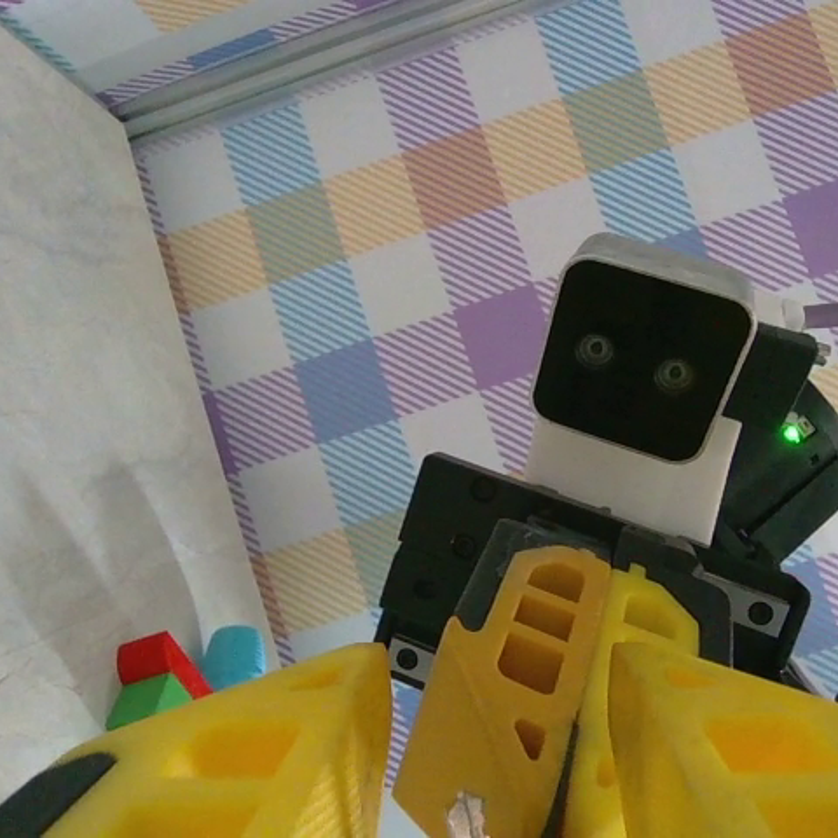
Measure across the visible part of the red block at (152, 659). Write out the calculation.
Real size ≈ 4.7 cm
Edge pixels: (117, 652), (196, 668)
Size in the image = √((196 - 117)² + (668 - 652)²) = 81 px
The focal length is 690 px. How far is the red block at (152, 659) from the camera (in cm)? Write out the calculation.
Distance from the camera = focal length × real size / size in the image = 690 × 4.7 / 81 = 40.0 cm
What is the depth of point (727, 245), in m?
0.69
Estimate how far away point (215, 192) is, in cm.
72.1
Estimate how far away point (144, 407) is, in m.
0.54
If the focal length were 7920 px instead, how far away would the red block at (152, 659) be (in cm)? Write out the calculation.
Distance from the camera = focal length × real size / size in the image = 7920 × 4.7 / 81 = 459.6 cm
